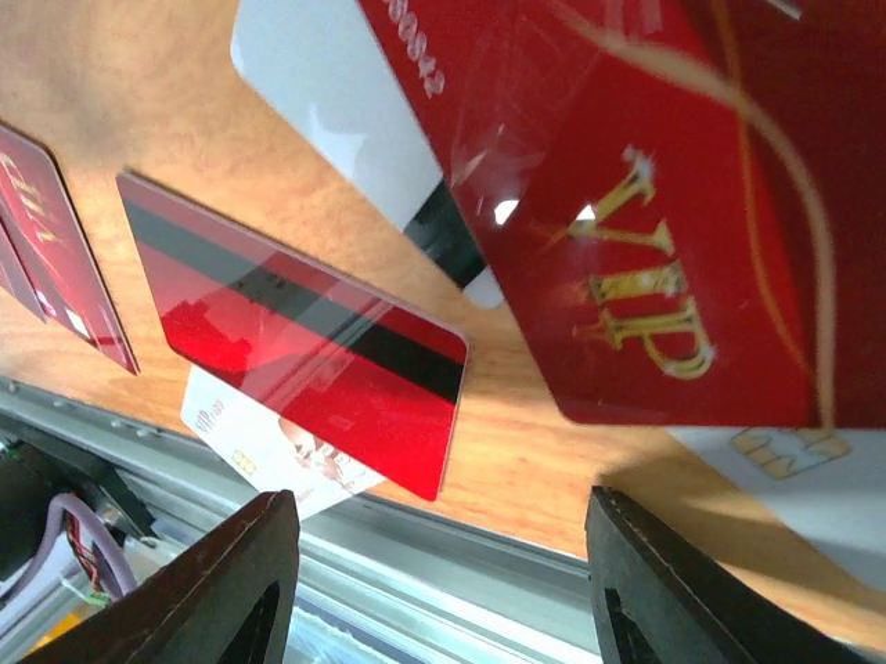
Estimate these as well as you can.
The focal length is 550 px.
### What's the image-vertical offset of the red vip card at 355,367 from the gripper's line in the wrist camera? A rough figure will do.
Up: 16 millimeters.

### what's the side-to-side gap from the fingers to the red vip card at 355,367
A rough figure will do.
Left: 18 millimeters.

### Find the distance between the red vip card at 355,367 and the camera. A rough figure will do.
111 millimeters.

